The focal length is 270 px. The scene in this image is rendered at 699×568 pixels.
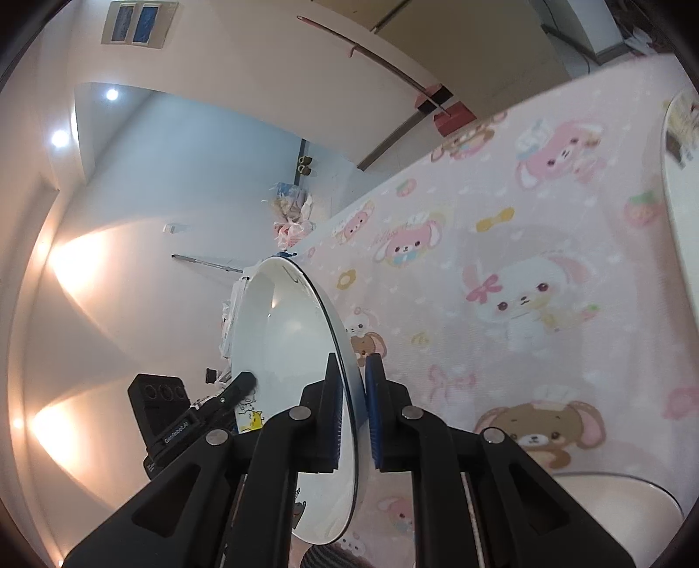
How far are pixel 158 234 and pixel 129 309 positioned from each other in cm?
72.1

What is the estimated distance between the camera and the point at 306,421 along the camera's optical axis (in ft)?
0.237

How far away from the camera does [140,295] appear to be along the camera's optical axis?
174.2 cm

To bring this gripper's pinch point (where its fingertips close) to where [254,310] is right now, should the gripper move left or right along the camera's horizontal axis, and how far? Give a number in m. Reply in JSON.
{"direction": "left", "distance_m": 0.082}

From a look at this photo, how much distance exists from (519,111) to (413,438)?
0.258 m

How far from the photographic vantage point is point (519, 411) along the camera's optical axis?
0.131m

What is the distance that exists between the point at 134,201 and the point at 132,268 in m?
0.680

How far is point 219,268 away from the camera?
87.16 inches

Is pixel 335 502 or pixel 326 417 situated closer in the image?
pixel 326 417

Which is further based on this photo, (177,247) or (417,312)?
(177,247)

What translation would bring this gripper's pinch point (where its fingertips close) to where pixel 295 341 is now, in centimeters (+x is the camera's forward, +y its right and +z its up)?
(5.3, -3.8, 0.2)

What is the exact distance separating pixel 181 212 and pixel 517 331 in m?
2.692

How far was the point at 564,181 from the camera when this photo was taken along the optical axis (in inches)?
5.09

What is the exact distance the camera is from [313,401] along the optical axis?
0.285 feet

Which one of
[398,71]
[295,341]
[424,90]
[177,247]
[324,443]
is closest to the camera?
[324,443]

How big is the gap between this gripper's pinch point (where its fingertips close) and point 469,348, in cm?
9.8

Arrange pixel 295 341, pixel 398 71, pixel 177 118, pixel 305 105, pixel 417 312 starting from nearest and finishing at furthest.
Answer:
pixel 295 341, pixel 417 312, pixel 398 71, pixel 305 105, pixel 177 118

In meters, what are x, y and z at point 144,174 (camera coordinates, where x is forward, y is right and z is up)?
(1.914, -2.032, 1.178)

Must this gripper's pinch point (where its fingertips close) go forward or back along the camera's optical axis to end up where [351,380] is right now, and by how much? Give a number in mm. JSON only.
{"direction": "back", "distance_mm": 28}

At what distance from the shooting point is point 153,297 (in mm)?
1807

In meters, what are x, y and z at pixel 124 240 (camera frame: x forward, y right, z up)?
(1.720, -1.965, 0.449)

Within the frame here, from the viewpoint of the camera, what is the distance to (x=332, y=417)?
0.256 ft

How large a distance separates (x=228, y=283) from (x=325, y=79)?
1.824m

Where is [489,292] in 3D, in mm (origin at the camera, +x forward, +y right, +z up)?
(173, 100, 0)

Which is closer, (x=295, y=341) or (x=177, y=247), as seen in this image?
(x=295, y=341)

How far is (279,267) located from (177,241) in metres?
2.411

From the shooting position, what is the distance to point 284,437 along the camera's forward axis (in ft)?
0.210
